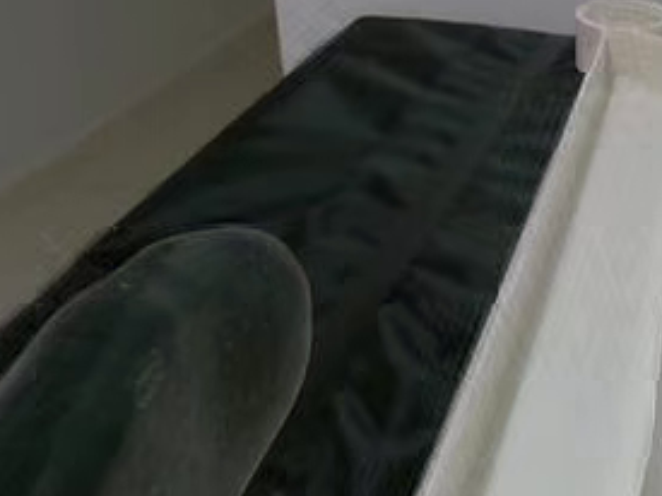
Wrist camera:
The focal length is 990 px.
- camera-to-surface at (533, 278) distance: 34.8 cm.
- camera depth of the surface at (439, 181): 44.2 cm.
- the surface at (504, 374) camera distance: 30.2 cm.
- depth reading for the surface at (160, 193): 46.4 cm.
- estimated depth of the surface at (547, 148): 46.0 cm.
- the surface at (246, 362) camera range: 9.0 cm.
